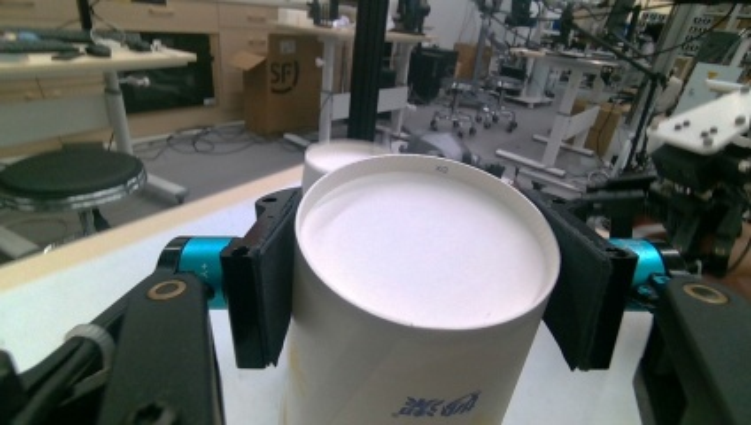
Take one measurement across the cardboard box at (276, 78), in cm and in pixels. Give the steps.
Real size ≈ 61.9 cm
Endpoints: (276, 34), (276, 133)
Apparent size = 133 − 34 = 99 px
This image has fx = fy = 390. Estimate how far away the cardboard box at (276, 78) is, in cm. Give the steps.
Depth = focal length × real size / apparent size = 390 × 61.9 / 99 = 243.8 cm
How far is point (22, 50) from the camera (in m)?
1.16
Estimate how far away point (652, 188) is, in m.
0.31
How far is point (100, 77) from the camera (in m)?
1.63
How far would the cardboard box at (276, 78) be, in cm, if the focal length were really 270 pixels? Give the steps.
Depth = focal length × real size / apparent size = 270 × 61.9 / 99 = 168.8 cm
